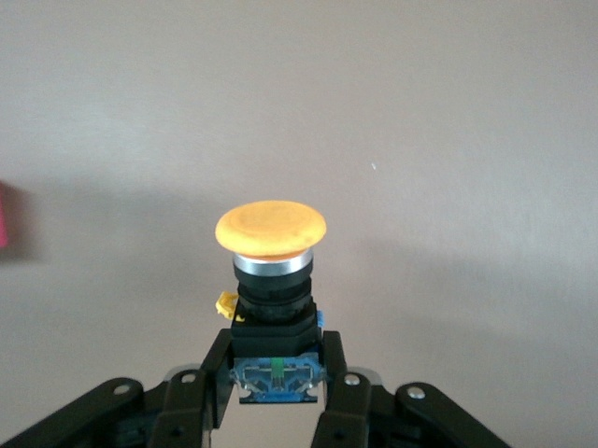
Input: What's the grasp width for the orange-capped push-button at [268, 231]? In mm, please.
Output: Maybe 37mm.
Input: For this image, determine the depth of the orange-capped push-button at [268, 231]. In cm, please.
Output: I'd estimate 12.0cm.
